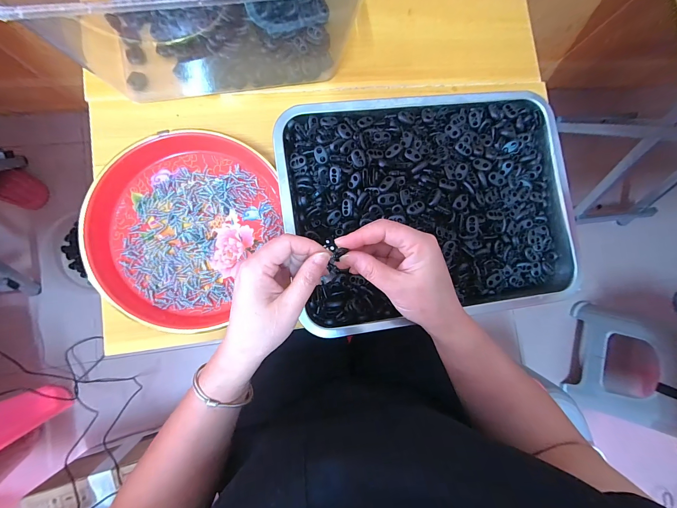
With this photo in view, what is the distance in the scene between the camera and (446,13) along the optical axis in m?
0.442

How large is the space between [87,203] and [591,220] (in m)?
1.755

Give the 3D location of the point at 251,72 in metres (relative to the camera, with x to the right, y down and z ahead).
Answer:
(-0.110, -0.231, 0.371)

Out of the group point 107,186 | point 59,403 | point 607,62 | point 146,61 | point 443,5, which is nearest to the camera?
point 107,186

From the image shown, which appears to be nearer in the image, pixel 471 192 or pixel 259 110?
pixel 471 192

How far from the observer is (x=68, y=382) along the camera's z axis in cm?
78.2

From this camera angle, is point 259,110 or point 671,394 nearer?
point 259,110

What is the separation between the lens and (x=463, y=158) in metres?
0.348

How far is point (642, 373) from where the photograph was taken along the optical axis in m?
1.146

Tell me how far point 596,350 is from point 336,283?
1.121 m

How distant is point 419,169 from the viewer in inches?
13.21

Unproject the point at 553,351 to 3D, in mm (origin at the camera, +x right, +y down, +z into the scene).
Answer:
(792, 362, 1082)

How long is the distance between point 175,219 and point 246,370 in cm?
20.7

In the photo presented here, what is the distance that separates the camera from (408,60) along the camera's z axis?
42.4 centimetres

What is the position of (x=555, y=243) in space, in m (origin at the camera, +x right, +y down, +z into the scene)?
(0.290, -0.014, 0.392)

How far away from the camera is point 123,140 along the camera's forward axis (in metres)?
0.351

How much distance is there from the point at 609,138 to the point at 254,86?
1309 millimetres

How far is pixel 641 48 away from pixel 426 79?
92.0 centimetres

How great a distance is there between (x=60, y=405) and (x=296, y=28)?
104.8 cm

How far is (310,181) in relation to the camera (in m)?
0.345

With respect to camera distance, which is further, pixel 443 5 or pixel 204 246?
pixel 443 5

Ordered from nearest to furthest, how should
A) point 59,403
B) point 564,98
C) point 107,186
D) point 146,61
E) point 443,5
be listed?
point 107,186, point 146,61, point 443,5, point 59,403, point 564,98

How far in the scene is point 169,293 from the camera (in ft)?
1.103
